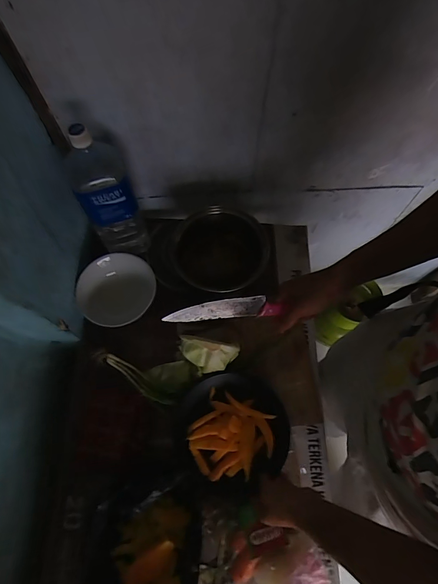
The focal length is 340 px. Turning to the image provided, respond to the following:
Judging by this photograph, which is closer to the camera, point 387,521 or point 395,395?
point 395,395

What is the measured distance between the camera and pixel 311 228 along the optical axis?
936 millimetres

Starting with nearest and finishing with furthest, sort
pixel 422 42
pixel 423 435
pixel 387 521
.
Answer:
pixel 423 435, pixel 387 521, pixel 422 42

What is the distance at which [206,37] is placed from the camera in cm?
45.4

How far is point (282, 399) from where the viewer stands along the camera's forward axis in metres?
0.644

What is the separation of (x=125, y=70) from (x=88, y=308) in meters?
0.404

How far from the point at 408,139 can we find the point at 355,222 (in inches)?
11.45

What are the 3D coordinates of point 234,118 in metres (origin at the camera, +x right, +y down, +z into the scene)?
(0.027, -0.301, 0.588)

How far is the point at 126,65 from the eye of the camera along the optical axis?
0.481m

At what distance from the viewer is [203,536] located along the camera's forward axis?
550 mm

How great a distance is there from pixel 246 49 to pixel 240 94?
0.071m

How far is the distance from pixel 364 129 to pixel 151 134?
0.393 m

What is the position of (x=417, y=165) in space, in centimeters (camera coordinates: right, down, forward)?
(42.0, -26.9, 71.9)

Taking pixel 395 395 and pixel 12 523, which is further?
pixel 12 523

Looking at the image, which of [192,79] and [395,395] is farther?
[192,79]

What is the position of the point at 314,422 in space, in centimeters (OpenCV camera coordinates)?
(17.9, 24.4, 63.3)

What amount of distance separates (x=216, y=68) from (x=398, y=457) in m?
0.547

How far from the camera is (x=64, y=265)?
0.641 metres

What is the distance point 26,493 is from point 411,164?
0.946 metres

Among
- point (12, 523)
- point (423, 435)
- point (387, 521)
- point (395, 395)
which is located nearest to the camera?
point (423, 435)

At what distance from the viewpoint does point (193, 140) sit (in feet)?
2.072

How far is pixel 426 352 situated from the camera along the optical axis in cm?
29.1

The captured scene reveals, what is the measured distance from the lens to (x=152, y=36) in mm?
444
